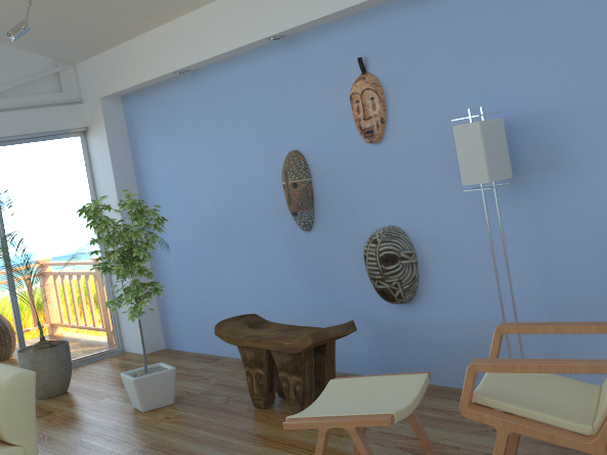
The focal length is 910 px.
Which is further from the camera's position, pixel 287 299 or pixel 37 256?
pixel 37 256

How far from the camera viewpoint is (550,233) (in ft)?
14.7

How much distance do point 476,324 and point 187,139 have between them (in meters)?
2.94

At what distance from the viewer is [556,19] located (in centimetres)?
422

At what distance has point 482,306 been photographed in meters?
4.91

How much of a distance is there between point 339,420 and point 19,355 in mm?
3823

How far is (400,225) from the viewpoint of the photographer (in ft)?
17.3

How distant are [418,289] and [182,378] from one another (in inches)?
83.5

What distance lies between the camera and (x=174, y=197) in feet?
23.8

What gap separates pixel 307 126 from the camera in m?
5.78

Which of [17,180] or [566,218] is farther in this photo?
[17,180]

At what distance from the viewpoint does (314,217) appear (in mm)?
5890

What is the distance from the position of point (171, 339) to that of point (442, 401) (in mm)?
3327

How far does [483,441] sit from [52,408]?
3.30 metres

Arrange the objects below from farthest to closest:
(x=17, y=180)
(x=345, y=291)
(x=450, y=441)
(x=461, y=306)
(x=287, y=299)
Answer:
(x=17, y=180), (x=287, y=299), (x=345, y=291), (x=461, y=306), (x=450, y=441)

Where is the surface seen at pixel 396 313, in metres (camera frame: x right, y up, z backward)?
(0.55, -0.51, -5.45)

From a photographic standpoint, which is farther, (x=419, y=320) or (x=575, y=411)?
(x=419, y=320)

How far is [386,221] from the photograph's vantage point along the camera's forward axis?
5.37 meters

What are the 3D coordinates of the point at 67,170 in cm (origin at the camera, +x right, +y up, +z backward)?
(-205, 50, -778)

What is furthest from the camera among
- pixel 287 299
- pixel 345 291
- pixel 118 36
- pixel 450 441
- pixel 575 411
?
pixel 118 36

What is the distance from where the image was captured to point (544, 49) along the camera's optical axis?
14.1 feet

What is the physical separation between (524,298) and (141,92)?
393 centimetres

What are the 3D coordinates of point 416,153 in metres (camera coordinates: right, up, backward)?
(0.63, 0.41, -5.08)
